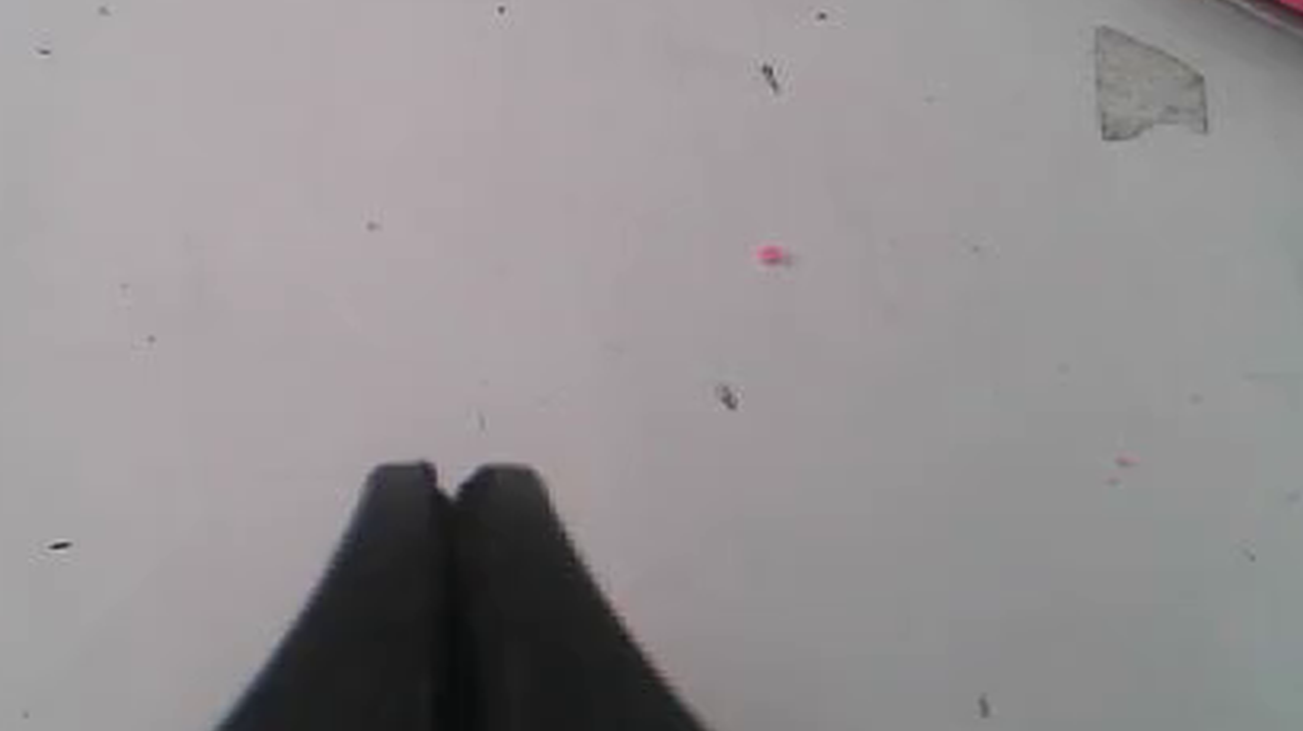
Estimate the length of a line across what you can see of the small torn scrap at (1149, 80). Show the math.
Real size ≈ 2.1 cm
Edge pixels: (1097, 86), (1202, 76)
Size in pixels = √((1202 − 1097)² + (86 − 76)²) = 105 px
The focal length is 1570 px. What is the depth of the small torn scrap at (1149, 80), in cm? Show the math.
Distance = focal length × real size / size in pixels = 1570 × 2.1 / 105 = 31.4 cm
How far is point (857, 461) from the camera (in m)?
0.25
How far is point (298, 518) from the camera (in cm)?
23.7
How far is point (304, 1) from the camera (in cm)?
31.7
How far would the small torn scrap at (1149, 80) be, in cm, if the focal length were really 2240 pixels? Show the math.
Distance = focal length × real size / size in pixels = 2240 × 2.1 / 105 = 44.8 cm
